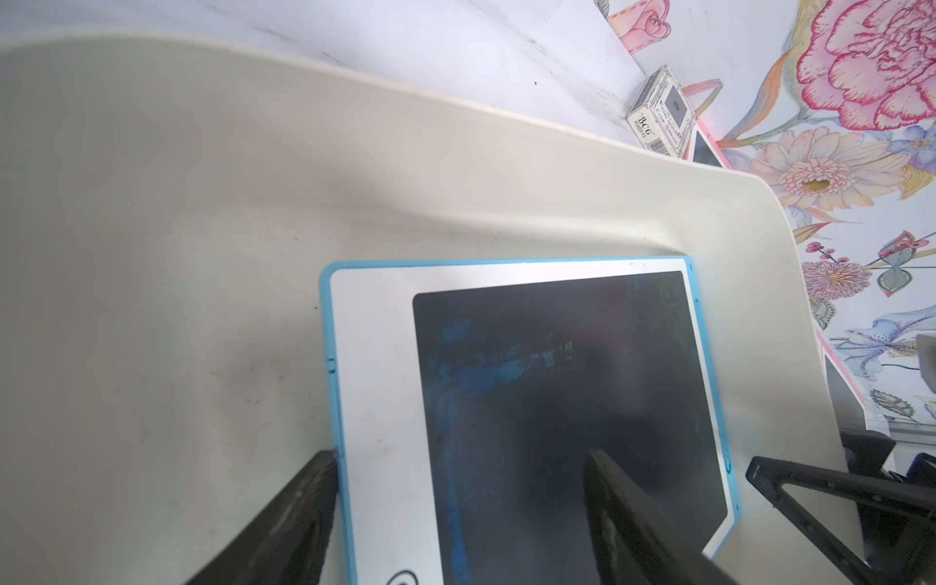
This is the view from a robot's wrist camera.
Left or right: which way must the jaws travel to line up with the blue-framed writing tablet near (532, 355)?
Right, I think.
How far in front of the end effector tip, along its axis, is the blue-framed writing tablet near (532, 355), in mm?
About 49 mm along the axis.
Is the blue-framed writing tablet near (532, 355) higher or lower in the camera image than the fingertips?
In the camera image, the blue-framed writing tablet near (532, 355) appears higher than the fingertips.
